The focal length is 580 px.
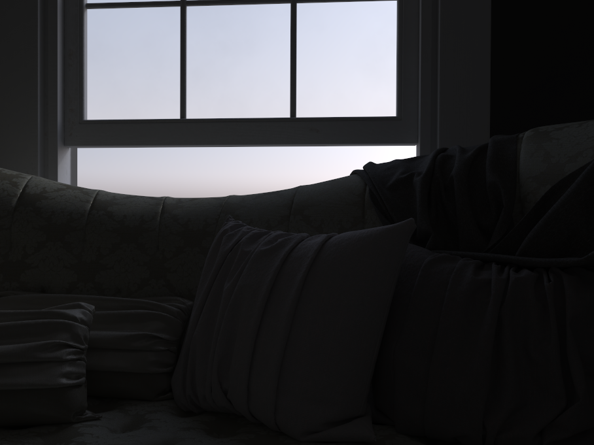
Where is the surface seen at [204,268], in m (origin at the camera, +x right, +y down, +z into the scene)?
(-0.23, 0.11, 1.42)

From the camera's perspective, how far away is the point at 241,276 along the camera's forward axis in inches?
49.9

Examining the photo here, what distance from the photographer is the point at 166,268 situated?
1571 mm

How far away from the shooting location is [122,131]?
2247 mm

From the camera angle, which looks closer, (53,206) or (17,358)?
(17,358)

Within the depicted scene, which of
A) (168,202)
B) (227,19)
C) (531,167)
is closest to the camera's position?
(531,167)

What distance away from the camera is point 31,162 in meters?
2.19

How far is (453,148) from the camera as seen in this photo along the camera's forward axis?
5.31 ft

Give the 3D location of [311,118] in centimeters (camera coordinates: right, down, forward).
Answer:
(6, -39, 220)

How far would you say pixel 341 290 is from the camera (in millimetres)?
1166

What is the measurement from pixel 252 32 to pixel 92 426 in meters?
1.59

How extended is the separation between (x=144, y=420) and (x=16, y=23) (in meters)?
1.69

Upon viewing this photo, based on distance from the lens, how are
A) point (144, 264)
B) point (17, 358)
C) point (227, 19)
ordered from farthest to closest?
point (227, 19) > point (144, 264) > point (17, 358)

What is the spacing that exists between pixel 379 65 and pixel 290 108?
1.22ft

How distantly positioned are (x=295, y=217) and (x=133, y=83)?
3.53ft

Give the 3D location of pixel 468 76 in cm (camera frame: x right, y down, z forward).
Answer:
(61, -52, 208)

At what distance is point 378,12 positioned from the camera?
2.21m

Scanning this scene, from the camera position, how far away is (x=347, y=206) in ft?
5.16

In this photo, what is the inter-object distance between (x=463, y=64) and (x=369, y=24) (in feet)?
1.28

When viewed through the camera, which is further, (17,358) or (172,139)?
(172,139)

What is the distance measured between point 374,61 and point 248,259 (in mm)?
1210

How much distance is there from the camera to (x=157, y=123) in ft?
7.34

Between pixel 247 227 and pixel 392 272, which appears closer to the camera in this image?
pixel 392 272
